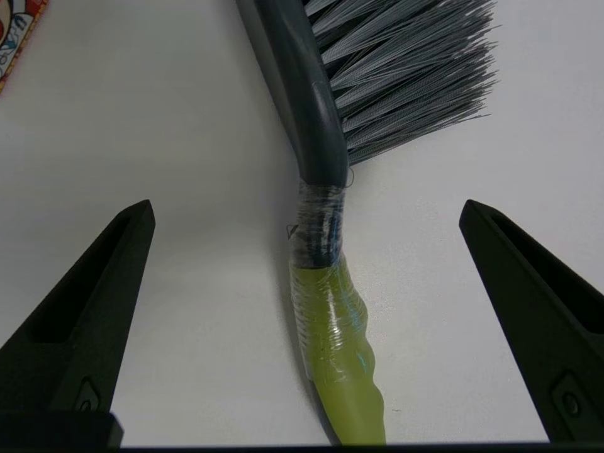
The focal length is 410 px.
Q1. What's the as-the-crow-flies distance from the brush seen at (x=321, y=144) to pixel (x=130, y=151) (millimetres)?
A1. about 82 mm

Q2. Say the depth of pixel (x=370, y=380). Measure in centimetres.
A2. about 16.9 cm

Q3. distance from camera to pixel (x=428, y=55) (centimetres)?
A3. about 13.9 cm

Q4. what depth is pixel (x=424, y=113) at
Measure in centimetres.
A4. about 14.8 cm

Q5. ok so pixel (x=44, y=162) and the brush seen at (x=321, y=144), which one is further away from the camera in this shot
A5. pixel (x=44, y=162)

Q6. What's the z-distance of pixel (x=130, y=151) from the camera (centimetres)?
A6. about 16.5 cm

